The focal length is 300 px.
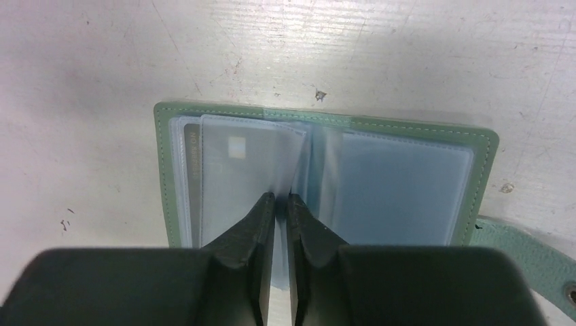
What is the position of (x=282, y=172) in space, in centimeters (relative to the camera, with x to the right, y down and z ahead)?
(-0.1, 0.5, 14.7)

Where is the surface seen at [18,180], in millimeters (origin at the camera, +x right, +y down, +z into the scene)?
(-186, 13, 202)

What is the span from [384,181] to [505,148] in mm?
52

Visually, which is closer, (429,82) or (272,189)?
(429,82)

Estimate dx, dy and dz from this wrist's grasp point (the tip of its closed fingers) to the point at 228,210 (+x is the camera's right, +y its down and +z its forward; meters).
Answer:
(-0.029, 0.008, 0.014)

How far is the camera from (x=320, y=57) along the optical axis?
0.432 ft

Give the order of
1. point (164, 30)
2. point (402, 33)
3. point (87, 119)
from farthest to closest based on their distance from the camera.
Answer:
point (87, 119), point (164, 30), point (402, 33)

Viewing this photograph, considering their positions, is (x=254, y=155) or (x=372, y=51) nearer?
(x=372, y=51)

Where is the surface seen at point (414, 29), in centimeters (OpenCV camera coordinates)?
(5.3, -5.4, 12.0)

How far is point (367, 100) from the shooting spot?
13.3 centimetres

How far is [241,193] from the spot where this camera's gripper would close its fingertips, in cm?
2.2

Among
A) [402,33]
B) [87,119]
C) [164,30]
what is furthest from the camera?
[87,119]

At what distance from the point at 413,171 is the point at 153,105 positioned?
137mm

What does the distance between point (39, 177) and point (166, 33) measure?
0.459ft

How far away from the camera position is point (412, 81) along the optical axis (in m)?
0.13

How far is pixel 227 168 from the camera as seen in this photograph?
0.15 m

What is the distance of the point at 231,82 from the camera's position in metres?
0.14

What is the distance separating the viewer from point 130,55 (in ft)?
0.50

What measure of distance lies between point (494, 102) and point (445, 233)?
0.06 meters

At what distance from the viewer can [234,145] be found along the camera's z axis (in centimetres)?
14.9

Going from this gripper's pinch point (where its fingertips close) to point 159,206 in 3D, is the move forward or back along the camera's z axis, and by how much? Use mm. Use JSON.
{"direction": "forward", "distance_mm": 31}

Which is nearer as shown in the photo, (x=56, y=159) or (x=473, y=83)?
(x=473, y=83)

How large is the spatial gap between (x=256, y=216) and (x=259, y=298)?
36 millimetres

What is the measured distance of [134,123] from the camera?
165 mm

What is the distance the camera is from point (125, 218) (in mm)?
190

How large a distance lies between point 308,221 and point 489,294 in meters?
0.07

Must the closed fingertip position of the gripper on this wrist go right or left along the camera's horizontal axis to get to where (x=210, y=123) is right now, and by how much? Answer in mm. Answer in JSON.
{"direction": "left", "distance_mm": 35}
